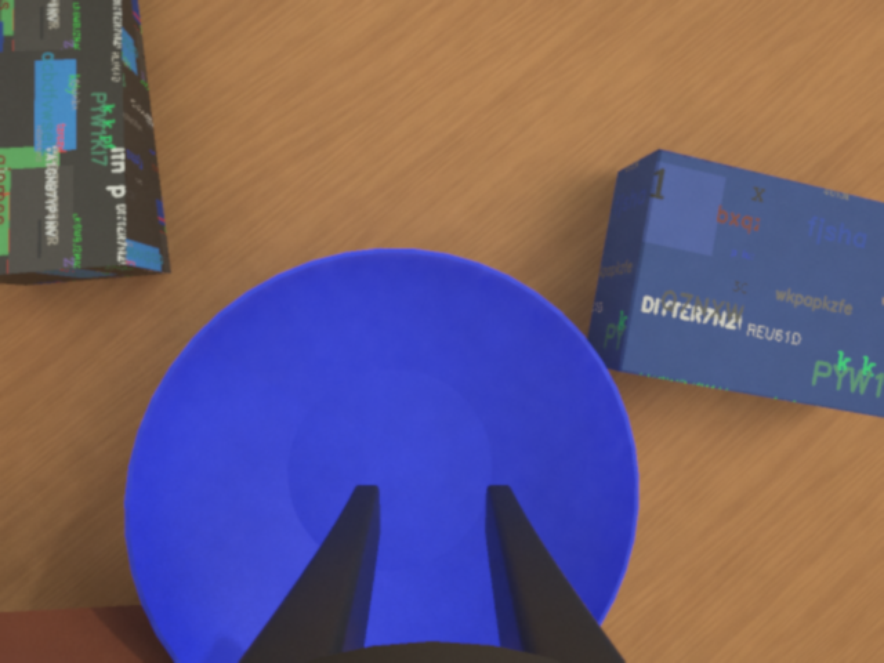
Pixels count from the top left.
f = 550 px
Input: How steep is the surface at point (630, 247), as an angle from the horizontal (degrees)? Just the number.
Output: 90
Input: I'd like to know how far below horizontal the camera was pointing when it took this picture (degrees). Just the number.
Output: 82
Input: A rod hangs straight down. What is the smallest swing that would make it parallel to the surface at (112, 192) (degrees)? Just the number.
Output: 76
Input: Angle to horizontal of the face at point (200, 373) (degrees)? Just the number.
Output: 57
